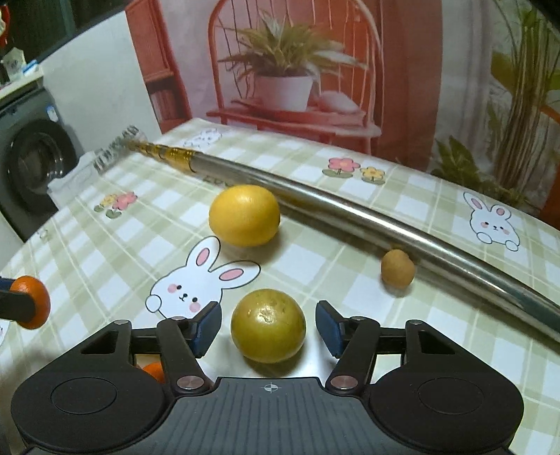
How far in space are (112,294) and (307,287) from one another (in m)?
0.182

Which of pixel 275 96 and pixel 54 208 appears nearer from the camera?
pixel 275 96

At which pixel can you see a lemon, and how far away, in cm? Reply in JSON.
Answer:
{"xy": [244, 215], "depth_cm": 20.4}

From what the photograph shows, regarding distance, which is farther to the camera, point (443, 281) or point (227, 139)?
point (227, 139)

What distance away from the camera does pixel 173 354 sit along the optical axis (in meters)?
0.067

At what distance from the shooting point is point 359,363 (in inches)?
2.56

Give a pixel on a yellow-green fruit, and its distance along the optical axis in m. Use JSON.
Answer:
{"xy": [268, 326], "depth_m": 0.143}

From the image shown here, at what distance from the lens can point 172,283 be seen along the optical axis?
0.718ft

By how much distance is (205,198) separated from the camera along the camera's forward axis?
0.979 ft

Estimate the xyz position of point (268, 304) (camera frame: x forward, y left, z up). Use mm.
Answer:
(150, 0, -34)

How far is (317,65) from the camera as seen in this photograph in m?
0.427

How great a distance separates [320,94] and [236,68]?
21.7 cm

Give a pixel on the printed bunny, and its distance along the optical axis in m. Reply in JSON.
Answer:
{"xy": [196, 280], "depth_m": 0.218}

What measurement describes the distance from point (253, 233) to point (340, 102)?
1.354 ft

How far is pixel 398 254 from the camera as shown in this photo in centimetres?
17.7

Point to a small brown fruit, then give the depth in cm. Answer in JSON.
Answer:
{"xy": [397, 268], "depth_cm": 17.5}

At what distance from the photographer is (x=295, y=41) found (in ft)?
1.328

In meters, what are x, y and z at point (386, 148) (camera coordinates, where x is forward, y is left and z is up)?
(0.483, -0.246, 0.202)

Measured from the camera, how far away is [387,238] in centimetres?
19.4

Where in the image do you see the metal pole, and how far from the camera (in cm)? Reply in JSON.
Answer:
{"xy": [385, 224], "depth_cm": 19.6}

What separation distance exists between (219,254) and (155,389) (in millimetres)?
188

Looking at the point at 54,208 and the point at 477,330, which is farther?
the point at 54,208
